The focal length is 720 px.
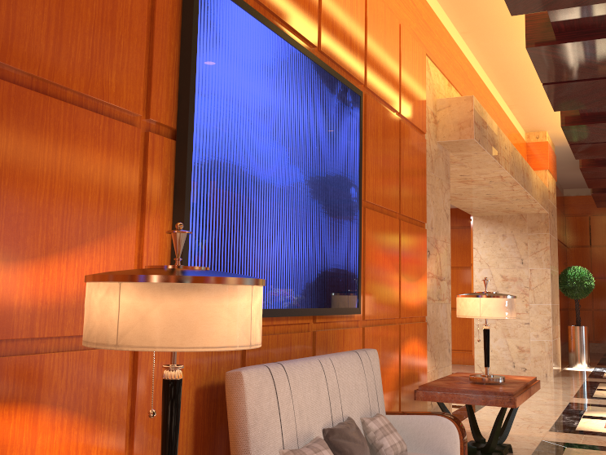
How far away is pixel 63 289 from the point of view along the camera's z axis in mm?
2318

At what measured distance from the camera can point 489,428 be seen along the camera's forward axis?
7108 millimetres

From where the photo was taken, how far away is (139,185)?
272 cm

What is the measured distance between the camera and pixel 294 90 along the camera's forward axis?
3.79m

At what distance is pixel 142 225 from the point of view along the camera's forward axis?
271cm

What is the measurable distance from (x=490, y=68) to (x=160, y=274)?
27.1ft

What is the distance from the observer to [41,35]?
2.24 m

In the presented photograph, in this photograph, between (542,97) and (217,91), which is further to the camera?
(542,97)

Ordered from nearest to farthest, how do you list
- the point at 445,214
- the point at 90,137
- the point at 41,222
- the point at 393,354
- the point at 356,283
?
the point at 41,222 → the point at 90,137 → the point at 356,283 → the point at 393,354 → the point at 445,214

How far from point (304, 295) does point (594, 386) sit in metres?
8.52

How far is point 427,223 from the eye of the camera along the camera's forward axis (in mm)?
6494

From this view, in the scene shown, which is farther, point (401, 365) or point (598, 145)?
point (598, 145)

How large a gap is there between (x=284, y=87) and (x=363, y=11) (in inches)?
62.6

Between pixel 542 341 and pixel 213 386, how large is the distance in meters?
10.1

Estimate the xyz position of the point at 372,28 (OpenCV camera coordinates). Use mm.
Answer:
(501, -1432, 5132)

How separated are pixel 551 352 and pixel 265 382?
10.1 meters

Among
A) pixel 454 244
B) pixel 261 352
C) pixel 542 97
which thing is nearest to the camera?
pixel 261 352

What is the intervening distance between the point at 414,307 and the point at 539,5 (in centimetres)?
251

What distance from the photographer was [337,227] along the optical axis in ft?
14.1

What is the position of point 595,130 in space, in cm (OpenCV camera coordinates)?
(350, -117, 857)

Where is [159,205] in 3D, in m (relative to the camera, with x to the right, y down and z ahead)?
(-0.55, -0.08, 2.79)

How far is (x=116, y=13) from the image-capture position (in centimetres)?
257

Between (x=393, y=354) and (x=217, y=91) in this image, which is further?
(x=393, y=354)
